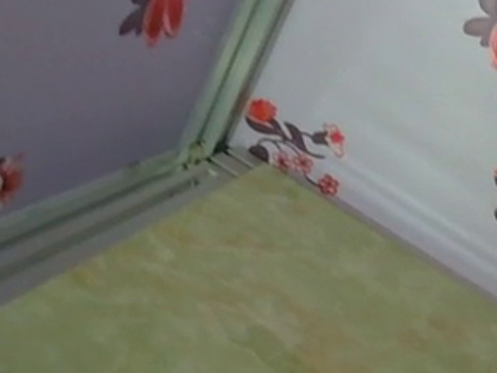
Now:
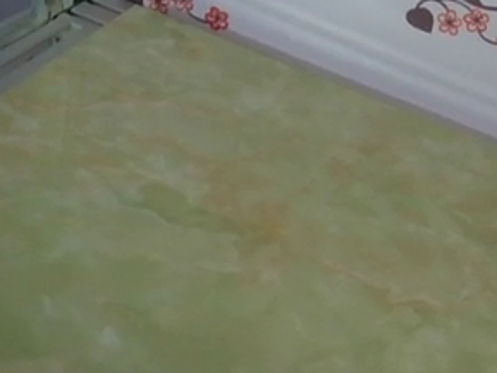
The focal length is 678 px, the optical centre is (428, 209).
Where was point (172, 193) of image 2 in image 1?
[273, 338]
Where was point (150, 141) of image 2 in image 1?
[261, 287]
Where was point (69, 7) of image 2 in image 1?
[209, 155]
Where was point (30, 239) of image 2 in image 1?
[154, 359]
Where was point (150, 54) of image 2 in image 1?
[271, 208]
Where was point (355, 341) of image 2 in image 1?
out of view
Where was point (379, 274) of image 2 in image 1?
out of view
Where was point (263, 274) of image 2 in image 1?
out of view
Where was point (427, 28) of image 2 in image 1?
out of view
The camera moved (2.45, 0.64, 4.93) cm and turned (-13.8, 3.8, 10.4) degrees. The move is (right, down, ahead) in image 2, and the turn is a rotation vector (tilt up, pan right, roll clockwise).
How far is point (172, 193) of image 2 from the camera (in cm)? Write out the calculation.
In image 1: (273, 338)
Lens distortion: small
Without the rotation = (273, 338) rotated by (13.8, -3.8, -10.4) degrees = (240, 204)
Parallax in x = 240 − 172 = 68 px
Pixels from centre = 240 − 428 = -188 px
Depth = (focal length × move right − pixels from centre × move ahead) ÷ parallax = (678 × 2.45 − (-188) × 4.93) ÷ 68 = (1661.1 − (-926.84)) ÷ 68 = 2587.94 ÷ 68 = 38.1 cm
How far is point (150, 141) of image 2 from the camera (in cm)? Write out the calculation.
In image 1: (261, 287)
Lens distortion: small
Without the rotation = (261, 287) rotated by (13.8, -3.8, -10.4) degrees = (216, 157)
Parallax in x = 216 − 150 = 66 px
Pixels from centre = 216 − 428 = -212 px
Depth = (focal length × move right − pixels from centre × move ahead) ÷ parallax = (678 × 2.45 − (-212) × 4.93) ÷ 66 = (1661.1 − (-1045.16)) ÷ 66 = 2706.26 ÷ 66 = 41.0 cm
